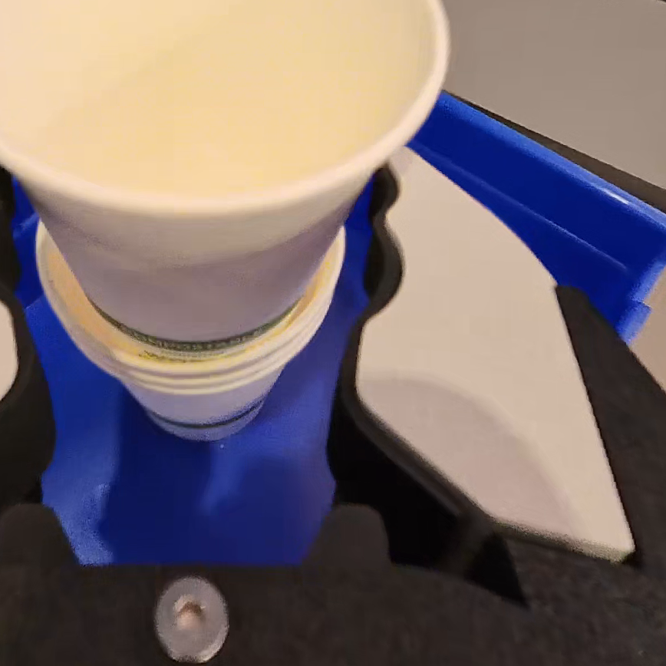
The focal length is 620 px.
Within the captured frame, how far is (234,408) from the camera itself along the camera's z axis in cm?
21.6

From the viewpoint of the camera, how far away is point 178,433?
0.263m

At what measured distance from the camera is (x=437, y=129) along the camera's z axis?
0.250m

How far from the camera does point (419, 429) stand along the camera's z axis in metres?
0.076

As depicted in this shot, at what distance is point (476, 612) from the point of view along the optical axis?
60mm

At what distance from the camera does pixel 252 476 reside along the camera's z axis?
0.277 metres

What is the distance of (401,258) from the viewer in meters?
0.097
